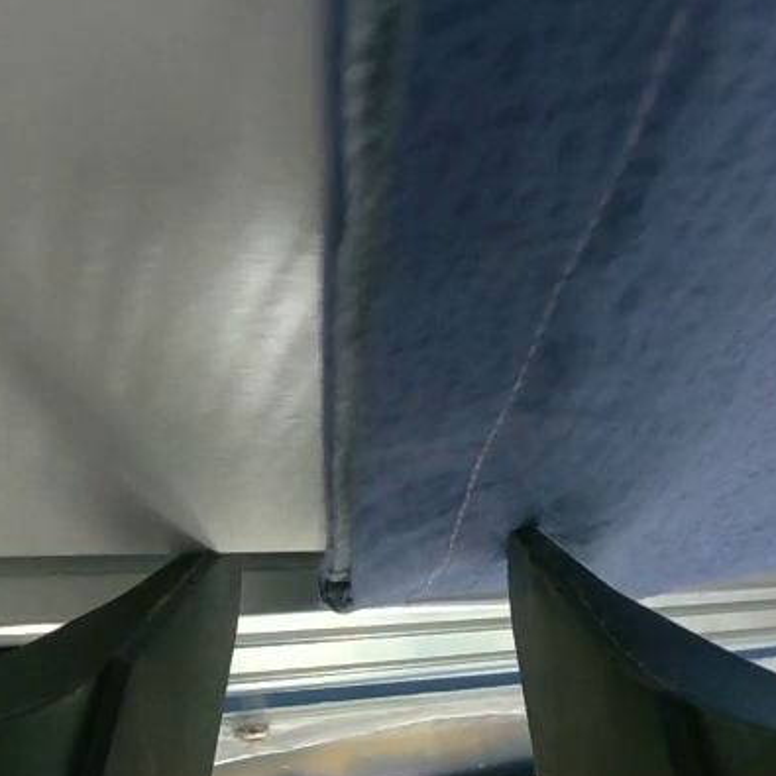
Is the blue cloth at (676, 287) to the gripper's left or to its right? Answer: right
